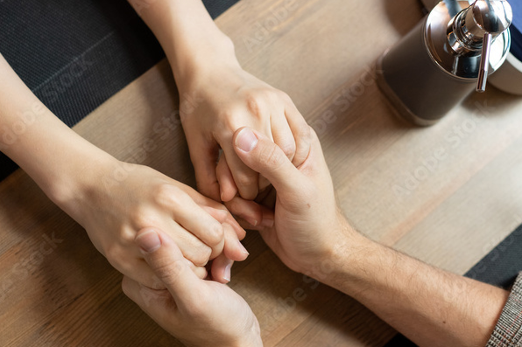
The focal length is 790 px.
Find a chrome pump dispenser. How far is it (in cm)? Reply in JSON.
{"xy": [447, 56], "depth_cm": 53.0}
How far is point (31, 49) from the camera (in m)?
0.62
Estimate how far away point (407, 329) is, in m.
0.58
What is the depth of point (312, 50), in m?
0.63
